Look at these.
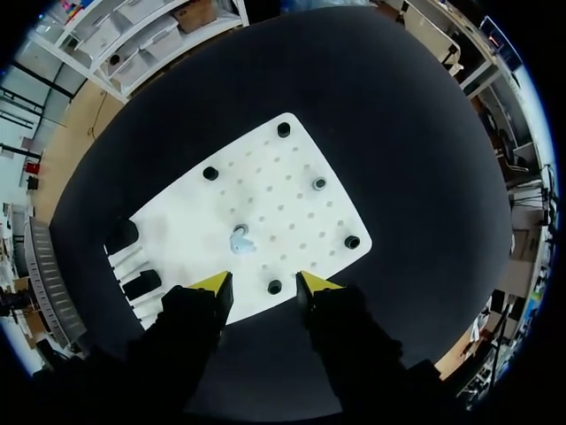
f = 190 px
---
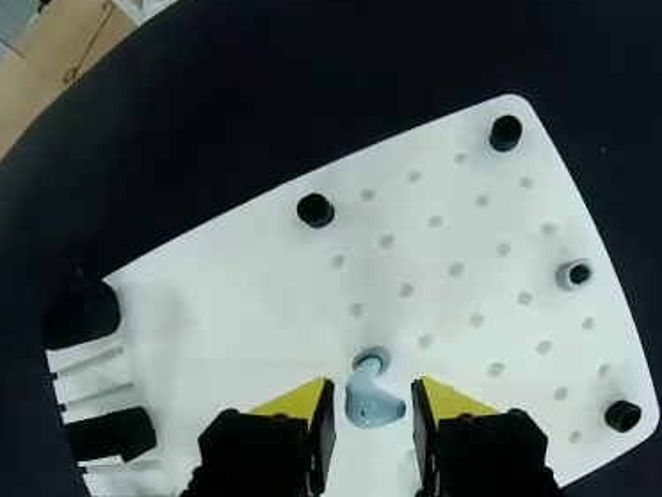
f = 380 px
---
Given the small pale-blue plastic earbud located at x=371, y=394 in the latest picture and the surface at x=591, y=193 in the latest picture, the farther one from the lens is the surface at x=591, y=193 in the latest picture.
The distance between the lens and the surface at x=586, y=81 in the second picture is 0.14 m.
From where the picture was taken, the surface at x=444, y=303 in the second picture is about 0.13 m away.
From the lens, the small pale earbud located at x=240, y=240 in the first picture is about 0.14 m away.
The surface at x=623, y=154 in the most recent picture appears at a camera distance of 0.13 m.
